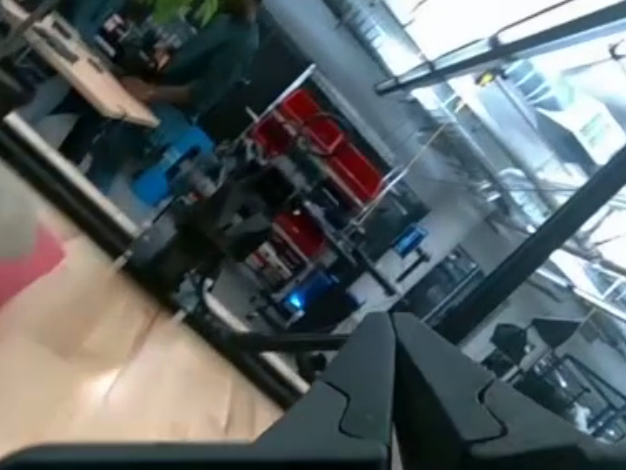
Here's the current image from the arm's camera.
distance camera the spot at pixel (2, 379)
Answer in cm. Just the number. 41
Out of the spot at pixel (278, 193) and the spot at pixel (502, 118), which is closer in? spot at pixel (278, 193)
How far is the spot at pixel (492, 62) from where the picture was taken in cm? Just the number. 330
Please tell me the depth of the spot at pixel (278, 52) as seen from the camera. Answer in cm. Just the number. 464
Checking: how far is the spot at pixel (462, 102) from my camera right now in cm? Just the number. 461
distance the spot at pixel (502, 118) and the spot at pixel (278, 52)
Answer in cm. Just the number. 198
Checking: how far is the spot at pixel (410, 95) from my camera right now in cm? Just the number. 465
